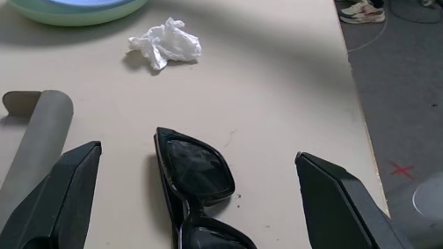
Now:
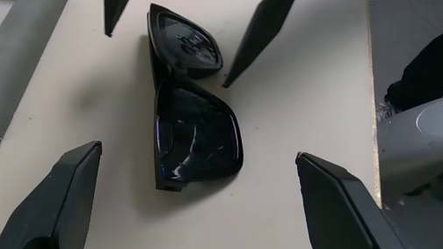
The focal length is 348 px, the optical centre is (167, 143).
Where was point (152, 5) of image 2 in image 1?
[158, 128]
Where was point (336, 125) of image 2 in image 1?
hidden
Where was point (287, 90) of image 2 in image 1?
[301, 206]
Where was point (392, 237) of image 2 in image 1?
on the gripper
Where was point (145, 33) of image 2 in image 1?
[151, 151]
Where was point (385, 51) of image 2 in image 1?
[364, 100]
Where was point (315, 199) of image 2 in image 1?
on the gripper
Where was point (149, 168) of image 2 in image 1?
out of view
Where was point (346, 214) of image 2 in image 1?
on the gripper
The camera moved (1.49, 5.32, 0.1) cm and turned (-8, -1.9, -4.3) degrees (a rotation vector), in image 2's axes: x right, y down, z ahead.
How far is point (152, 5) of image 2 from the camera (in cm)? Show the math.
Match in image 1: (158, 128)
Lens distortion: small
Without the rotation = (158, 128) rotated by (8, 1.9, 4.3) degrees = (173, 79)
Disparity in y = 79 − 5 = 74 px
Pixels from centre = 79 − 143 = -64 px
Depth = (focal length × move down − pixels from centre × move ahead) / disparity = (348 × 5.32 − (-64) × 0.1) / 74 = (1851.36 − (-6.4)) / 74 = 1857.76 / 74 = 25.1 cm
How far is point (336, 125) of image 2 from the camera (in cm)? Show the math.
Match in image 1: hidden, so can't triangulate
Depth by eye ≈ 21.9 cm
